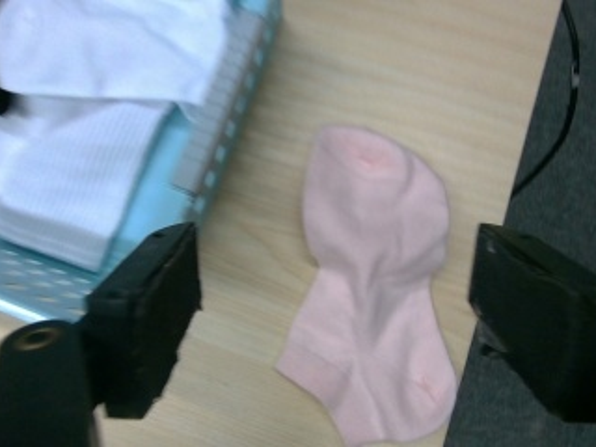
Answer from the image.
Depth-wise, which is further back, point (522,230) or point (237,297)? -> point (522,230)
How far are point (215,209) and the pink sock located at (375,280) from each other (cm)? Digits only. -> 10.1
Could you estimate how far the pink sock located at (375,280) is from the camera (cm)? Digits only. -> 22.9
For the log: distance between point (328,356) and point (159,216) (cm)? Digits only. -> 12.6
